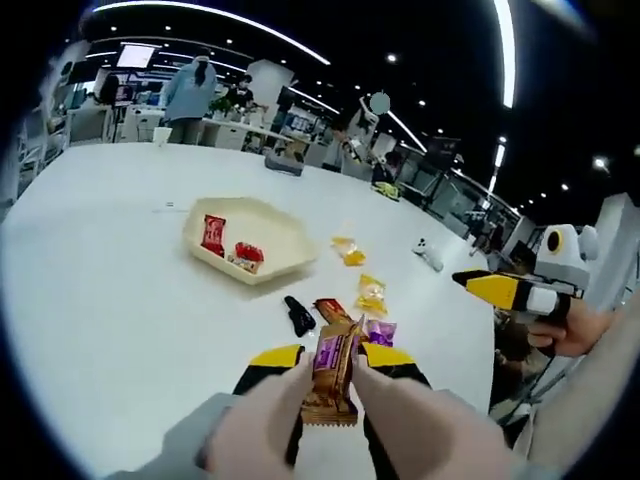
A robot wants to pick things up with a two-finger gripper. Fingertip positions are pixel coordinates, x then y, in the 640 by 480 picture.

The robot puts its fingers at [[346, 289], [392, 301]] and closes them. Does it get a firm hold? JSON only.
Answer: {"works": false, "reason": "slips"}

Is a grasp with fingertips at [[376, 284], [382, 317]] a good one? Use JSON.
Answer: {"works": true}

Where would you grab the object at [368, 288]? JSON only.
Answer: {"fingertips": [[354, 289], [385, 302]]}

